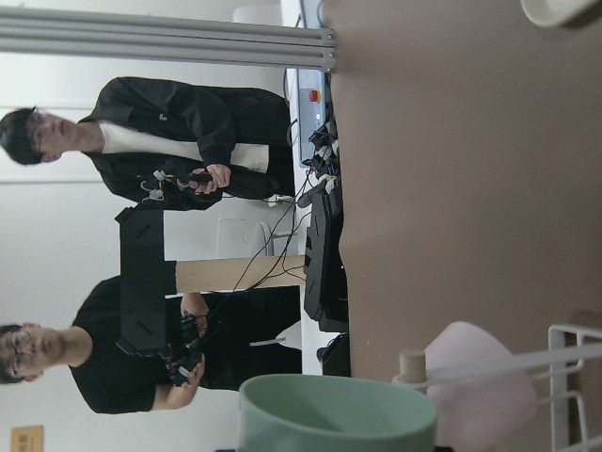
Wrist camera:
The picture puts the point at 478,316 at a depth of 43.4 cm.
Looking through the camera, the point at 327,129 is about 100.7 cm away.
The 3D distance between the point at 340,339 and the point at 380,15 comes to 52.2 cm.
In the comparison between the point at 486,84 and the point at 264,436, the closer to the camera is the point at 264,436.
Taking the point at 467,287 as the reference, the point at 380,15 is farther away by 15.9 cm.
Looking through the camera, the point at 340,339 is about 77.6 cm away.
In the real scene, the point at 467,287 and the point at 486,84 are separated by 20.0 cm, point to point.
